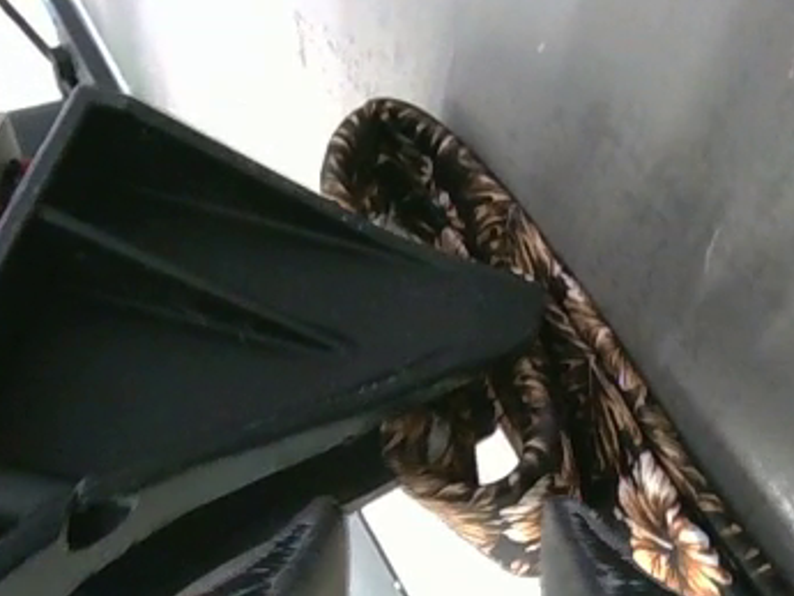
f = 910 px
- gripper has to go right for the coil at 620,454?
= Yes
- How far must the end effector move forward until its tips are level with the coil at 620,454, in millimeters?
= 11
